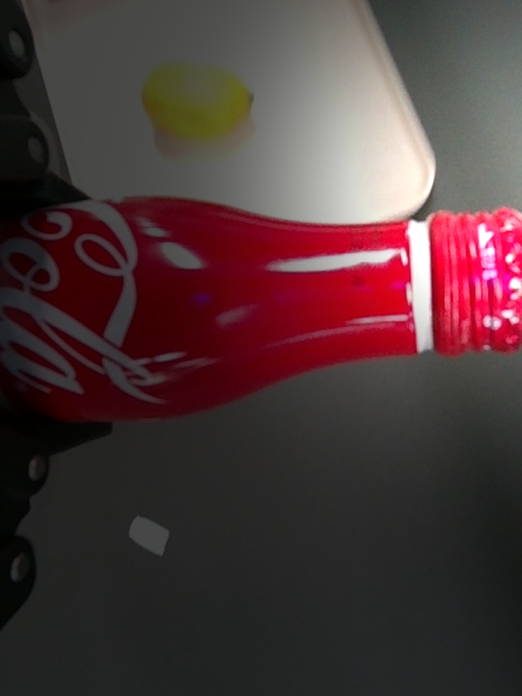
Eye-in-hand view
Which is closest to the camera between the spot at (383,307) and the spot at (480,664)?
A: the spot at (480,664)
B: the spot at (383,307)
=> B
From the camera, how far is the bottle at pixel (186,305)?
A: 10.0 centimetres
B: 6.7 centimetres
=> A
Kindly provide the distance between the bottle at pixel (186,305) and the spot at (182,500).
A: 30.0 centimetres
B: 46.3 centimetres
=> A
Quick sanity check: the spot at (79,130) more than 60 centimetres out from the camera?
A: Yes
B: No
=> B
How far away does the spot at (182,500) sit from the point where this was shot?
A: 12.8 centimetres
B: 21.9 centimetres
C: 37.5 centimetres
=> C
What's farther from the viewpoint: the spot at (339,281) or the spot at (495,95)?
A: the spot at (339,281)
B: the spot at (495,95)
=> B
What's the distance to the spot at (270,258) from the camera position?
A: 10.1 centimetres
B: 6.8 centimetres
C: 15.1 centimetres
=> A
